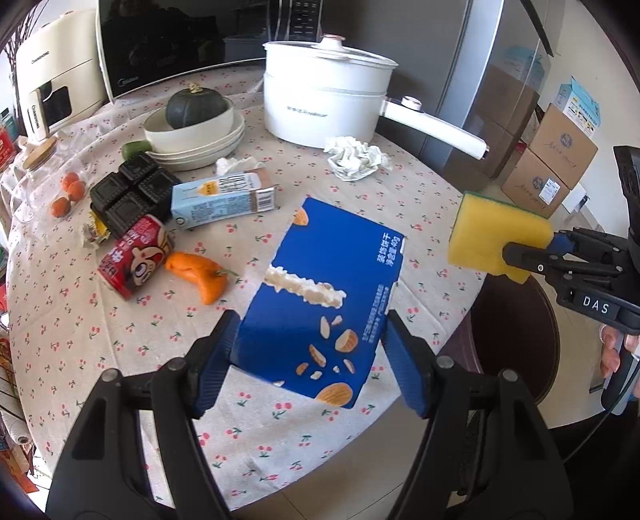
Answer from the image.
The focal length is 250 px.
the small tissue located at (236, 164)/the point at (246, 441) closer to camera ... point at (246, 441)
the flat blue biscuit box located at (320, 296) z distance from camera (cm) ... 11
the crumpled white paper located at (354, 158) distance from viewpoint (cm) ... 32
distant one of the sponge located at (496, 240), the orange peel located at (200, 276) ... orange peel
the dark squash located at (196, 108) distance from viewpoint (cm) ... 29
